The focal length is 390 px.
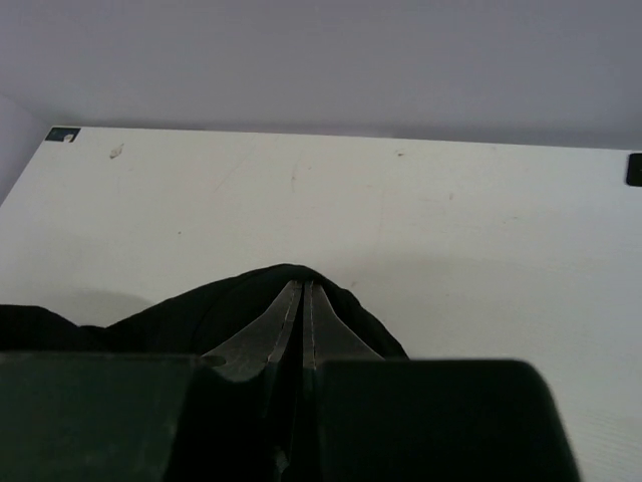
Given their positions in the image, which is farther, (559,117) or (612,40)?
(559,117)

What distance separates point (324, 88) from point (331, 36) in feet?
0.24

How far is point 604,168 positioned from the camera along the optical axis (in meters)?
0.35

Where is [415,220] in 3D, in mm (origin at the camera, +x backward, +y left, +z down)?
(-401, -96, -27)

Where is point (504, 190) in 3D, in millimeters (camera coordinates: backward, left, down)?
(-378, -177, -55)

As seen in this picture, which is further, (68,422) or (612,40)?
(612,40)

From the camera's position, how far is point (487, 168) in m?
0.40

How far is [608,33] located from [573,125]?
3.78 inches

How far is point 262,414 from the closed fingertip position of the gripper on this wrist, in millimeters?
100

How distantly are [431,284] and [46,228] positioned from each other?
25.73 inches

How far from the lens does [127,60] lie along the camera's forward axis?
521 mm

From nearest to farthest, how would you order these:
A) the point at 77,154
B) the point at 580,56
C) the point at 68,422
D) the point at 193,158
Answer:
the point at 68,422
the point at 580,56
the point at 193,158
the point at 77,154

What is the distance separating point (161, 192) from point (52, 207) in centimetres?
26.0

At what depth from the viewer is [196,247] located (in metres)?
0.51

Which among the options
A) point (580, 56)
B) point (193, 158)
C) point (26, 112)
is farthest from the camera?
point (26, 112)

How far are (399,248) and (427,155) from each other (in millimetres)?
114

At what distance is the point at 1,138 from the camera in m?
0.78

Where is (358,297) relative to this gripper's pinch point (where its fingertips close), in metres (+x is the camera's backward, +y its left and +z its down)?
(-0.241, -0.043, 0.034)

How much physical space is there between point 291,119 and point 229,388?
50.9 cm

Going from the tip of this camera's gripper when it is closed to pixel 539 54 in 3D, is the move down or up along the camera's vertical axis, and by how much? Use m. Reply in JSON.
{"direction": "up", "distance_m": 0.173}

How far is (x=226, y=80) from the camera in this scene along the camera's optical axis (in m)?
0.49

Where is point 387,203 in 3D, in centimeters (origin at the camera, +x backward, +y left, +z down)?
(-42.3, -7.1, -4.7)

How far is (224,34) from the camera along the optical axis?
0.42 meters

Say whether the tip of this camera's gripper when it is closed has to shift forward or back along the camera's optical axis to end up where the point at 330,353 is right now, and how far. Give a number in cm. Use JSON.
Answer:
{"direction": "back", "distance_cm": 6.9}

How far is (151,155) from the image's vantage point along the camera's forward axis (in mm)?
633

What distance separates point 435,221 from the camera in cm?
39.2

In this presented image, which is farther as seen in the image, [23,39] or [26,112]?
[26,112]
